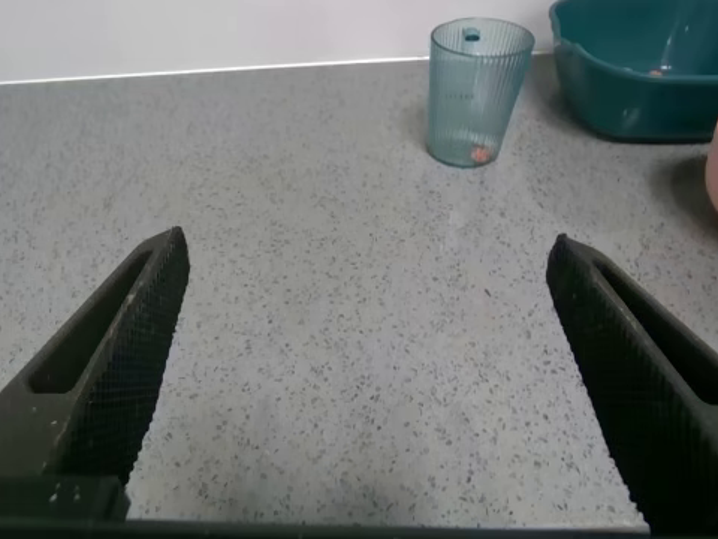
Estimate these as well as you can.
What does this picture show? Two dark gripper fingers reach over a speckled grey surface, with a clear bluish cup, a teal basin and part of a pink object towards the right.
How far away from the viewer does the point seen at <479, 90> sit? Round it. Approx. 0.40 meters
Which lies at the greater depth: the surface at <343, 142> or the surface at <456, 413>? The surface at <343, 142>
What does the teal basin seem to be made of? Smooth, glossy plastic
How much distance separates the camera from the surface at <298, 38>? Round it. Approx. 0.61 meters
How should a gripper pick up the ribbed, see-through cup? Close the fingers gently around its sides and keep it upright so that nothing inside spills out.
